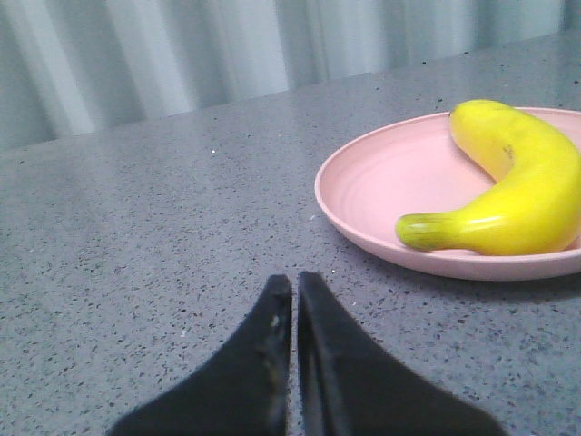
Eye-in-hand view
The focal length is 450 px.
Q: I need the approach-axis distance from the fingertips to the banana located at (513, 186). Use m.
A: 0.103 m.
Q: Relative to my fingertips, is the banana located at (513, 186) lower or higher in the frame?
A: Higher.
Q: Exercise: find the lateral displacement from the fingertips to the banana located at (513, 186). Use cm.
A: Right: 10.7 cm.
